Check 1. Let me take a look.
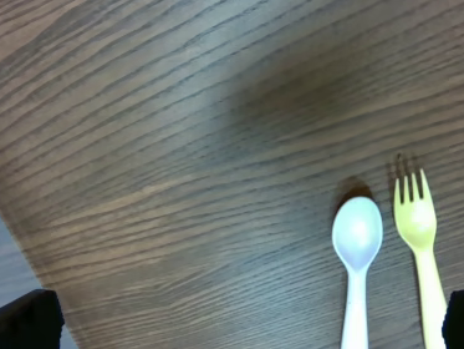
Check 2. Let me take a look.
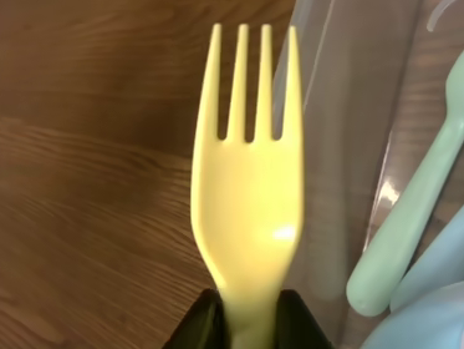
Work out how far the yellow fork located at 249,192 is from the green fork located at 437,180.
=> 13.2 centimeters
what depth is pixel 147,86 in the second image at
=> 34.1 centimeters
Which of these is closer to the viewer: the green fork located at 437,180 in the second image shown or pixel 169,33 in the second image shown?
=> The green fork located at 437,180 in the second image shown
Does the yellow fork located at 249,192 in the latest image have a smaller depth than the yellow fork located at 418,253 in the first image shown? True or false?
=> True
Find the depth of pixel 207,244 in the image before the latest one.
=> 28.7 centimeters
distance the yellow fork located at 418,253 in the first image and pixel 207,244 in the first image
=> 14.3 centimeters
